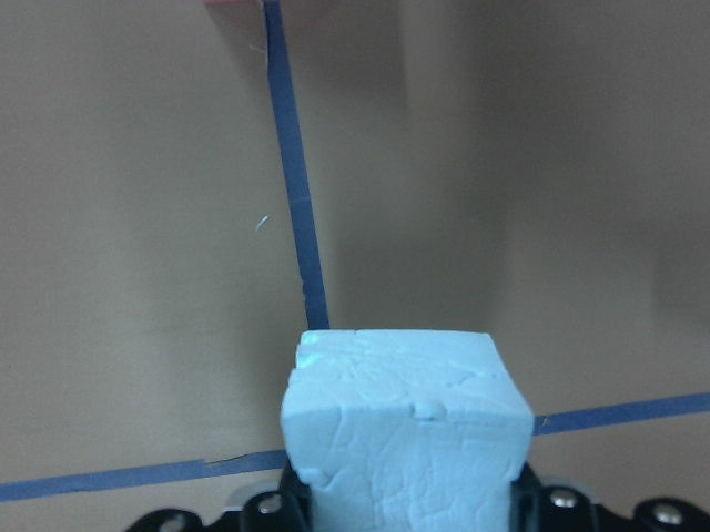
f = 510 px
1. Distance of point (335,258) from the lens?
approx. 9.1 inches
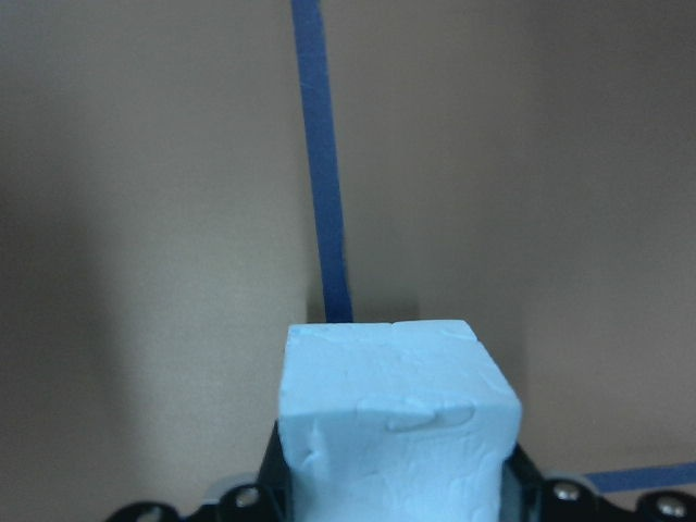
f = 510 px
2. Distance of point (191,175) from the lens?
approx. 7.0 inches
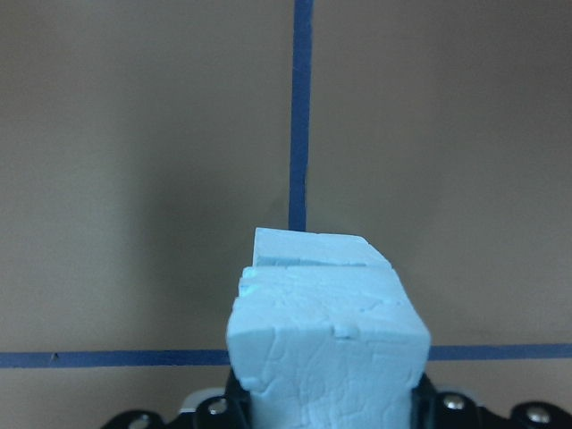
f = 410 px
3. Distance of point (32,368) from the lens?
approx. 9.5 inches
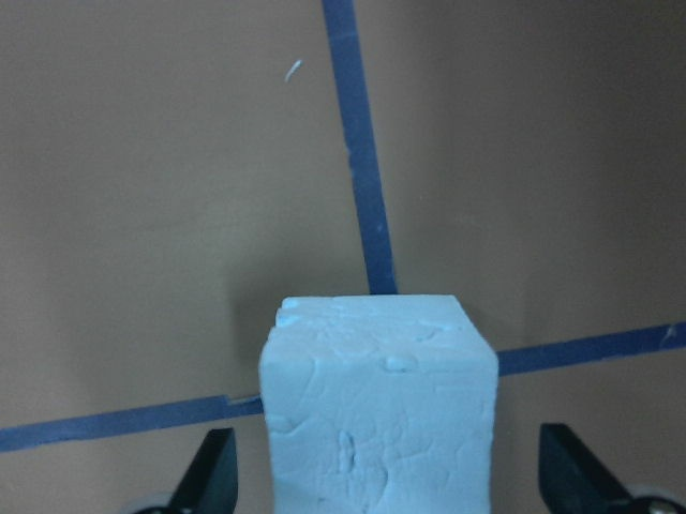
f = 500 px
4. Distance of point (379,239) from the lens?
approx. 6.9 inches
